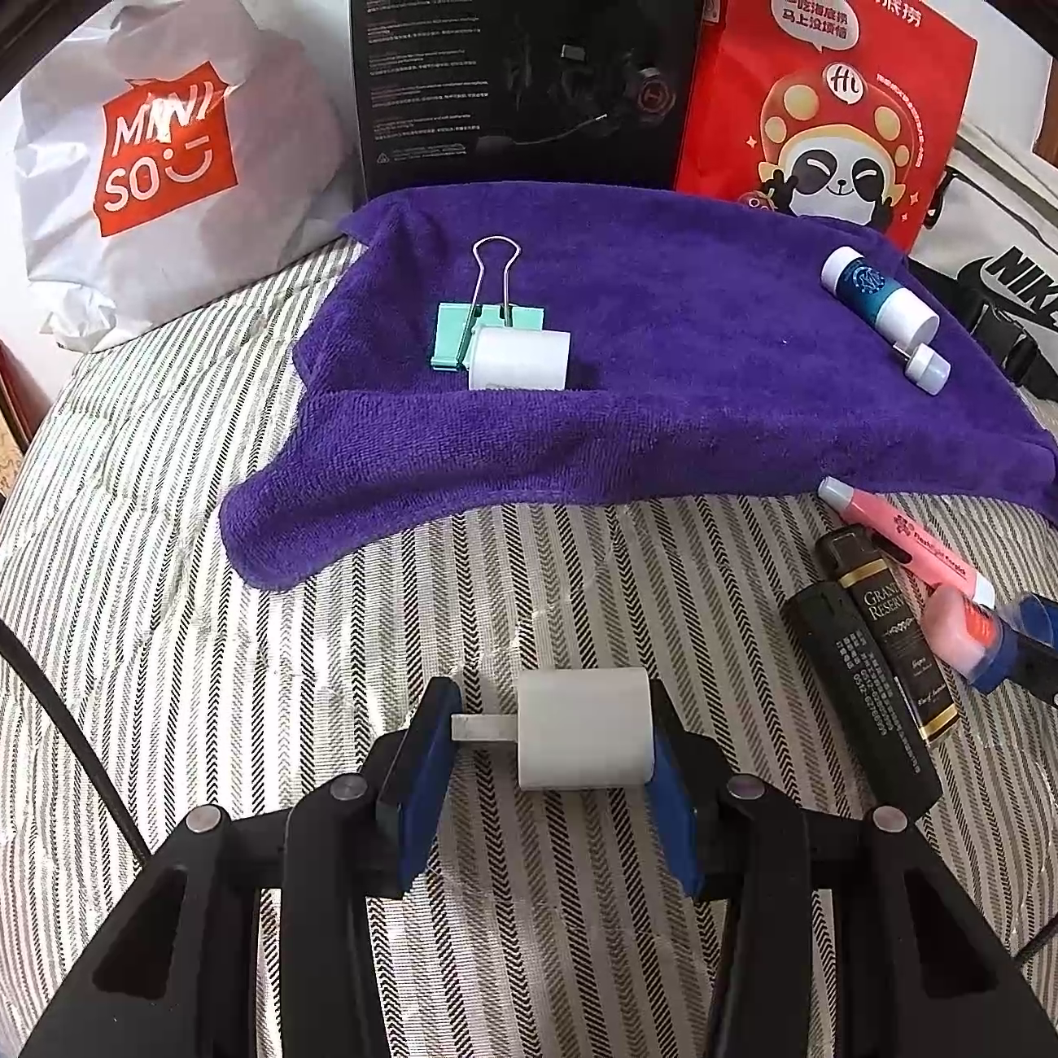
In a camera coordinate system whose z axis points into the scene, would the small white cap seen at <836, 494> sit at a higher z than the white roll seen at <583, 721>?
yes
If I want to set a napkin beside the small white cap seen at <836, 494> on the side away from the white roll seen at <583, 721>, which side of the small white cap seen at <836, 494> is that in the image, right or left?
right
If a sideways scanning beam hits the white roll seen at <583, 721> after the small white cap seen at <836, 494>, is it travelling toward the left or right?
left
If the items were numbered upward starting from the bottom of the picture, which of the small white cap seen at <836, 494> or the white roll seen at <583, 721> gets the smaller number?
the white roll
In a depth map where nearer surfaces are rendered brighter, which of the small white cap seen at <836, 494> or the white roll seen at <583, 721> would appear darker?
the small white cap
